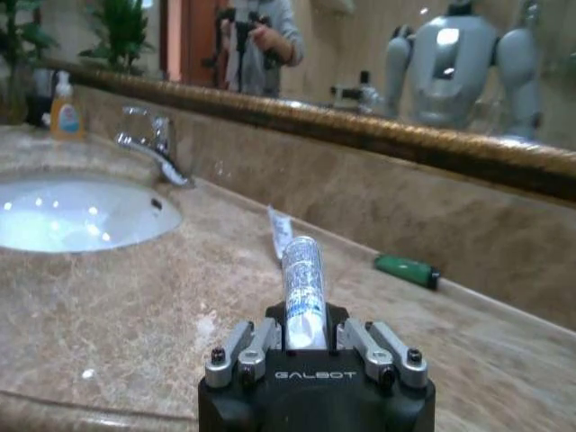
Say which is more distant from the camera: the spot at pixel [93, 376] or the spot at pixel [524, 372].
I think the spot at pixel [524, 372].
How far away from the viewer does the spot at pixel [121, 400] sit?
Somewhere near 22.9 centimeters.
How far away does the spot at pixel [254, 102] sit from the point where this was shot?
Somewhere near 63.4 centimeters.
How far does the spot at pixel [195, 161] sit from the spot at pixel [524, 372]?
About 72.4 centimeters apart.
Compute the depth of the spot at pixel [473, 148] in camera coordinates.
I'd say 41.5 centimeters.
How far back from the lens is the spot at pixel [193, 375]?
Looks like 26.3 centimeters.
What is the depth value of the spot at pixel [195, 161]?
I'd estimate 77.4 centimeters.
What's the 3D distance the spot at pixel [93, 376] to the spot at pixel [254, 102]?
About 49.6 centimeters, straight-line.
